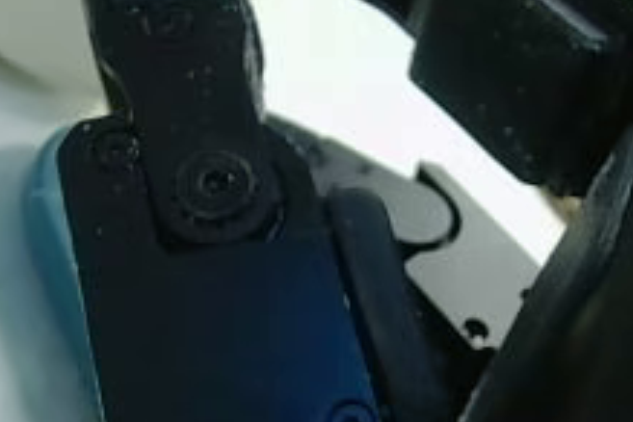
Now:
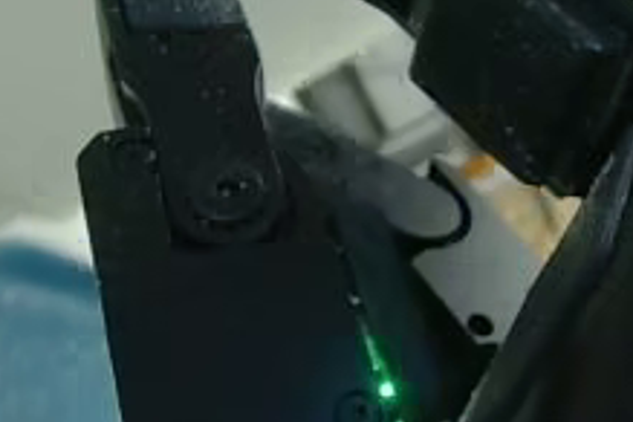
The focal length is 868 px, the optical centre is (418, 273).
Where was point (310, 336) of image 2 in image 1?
moved
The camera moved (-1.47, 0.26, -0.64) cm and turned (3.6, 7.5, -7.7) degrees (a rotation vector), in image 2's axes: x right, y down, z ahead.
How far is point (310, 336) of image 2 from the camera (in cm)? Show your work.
In image 1: it moved, so can't triangulate
Depth ≈ 7.8 cm
